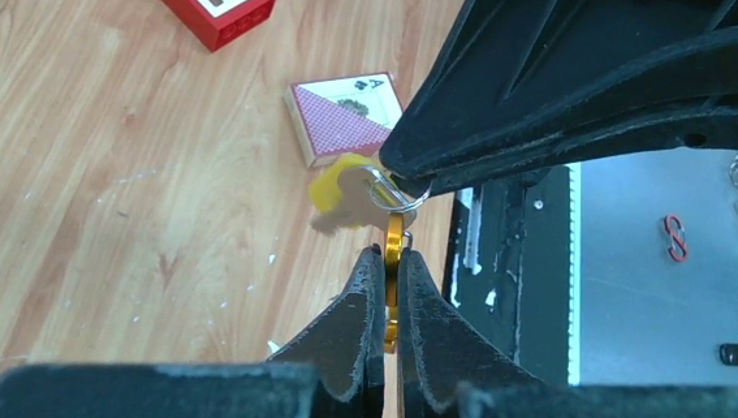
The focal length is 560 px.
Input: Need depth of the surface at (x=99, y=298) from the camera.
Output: 36.2 cm
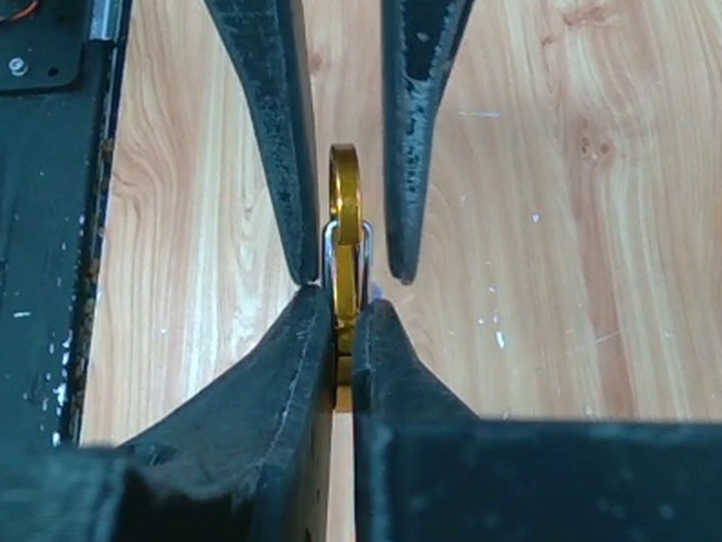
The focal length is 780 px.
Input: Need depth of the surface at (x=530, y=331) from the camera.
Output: 39.7 cm
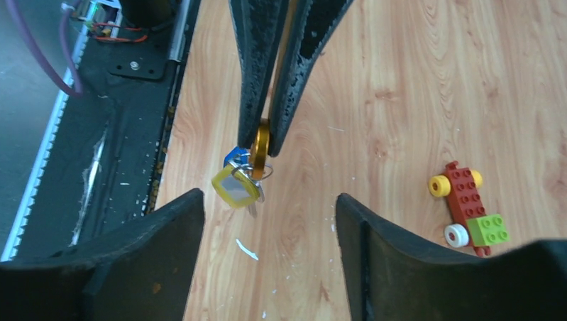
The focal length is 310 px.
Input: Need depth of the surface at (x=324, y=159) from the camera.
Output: 39.8 cm
